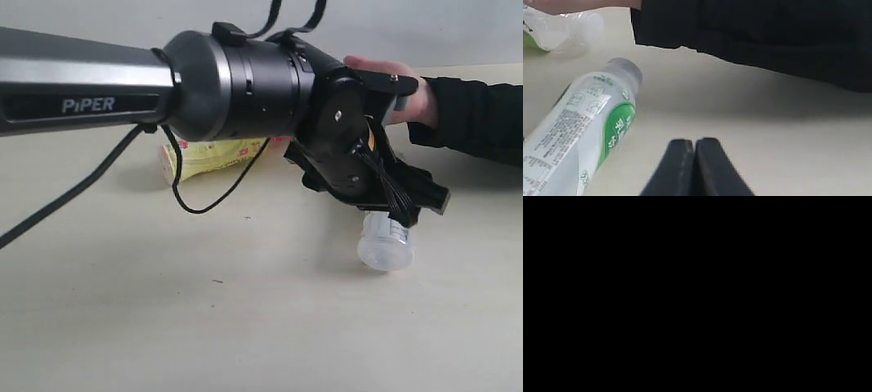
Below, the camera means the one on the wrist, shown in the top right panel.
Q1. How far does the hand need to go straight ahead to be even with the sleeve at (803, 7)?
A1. Around 0.196m.

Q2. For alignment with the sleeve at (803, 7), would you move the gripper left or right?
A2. Right.

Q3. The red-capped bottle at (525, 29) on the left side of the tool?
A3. Yes.

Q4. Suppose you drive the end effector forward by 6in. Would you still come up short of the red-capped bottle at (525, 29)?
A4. Yes.

